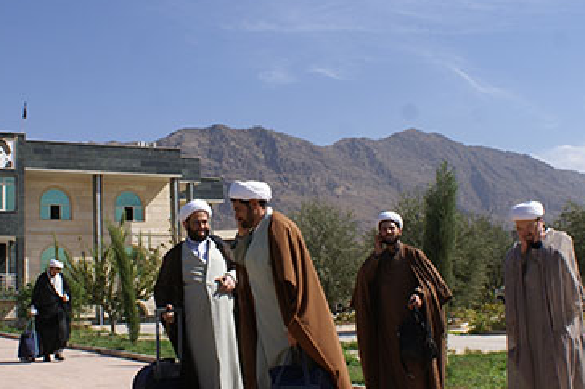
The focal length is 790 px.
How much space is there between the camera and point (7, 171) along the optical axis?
130 feet

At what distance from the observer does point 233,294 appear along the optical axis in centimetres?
535

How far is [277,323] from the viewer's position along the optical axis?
16.3 feet

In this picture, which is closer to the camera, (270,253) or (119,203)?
(270,253)

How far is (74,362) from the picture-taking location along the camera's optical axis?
1264 centimetres

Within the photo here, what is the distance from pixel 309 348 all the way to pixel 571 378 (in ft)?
7.37

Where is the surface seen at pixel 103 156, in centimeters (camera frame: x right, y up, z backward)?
(-1051, 210, -4334)

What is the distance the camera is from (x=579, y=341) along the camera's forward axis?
5.97m

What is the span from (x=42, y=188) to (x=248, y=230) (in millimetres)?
39759

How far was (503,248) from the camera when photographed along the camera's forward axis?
39216mm

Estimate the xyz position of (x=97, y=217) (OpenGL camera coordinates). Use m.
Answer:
(-10.90, -1.30, -43.38)

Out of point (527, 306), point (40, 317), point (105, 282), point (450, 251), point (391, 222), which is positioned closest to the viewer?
point (527, 306)

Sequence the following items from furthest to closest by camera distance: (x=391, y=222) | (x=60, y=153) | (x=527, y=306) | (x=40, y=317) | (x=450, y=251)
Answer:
1. (x=60, y=153)
2. (x=40, y=317)
3. (x=450, y=251)
4. (x=391, y=222)
5. (x=527, y=306)

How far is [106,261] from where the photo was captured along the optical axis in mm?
21617

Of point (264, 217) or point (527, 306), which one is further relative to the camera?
point (527, 306)

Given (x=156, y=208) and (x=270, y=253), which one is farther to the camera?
(x=156, y=208)

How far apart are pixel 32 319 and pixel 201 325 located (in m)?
8.64

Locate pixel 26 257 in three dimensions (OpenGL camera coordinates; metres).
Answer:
(-14.22, -3.39, -41.19)

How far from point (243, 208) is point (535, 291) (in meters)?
2.45

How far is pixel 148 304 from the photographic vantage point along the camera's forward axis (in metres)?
42.4

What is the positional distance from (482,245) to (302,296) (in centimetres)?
2493

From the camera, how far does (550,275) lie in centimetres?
607

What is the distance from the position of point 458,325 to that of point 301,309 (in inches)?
837
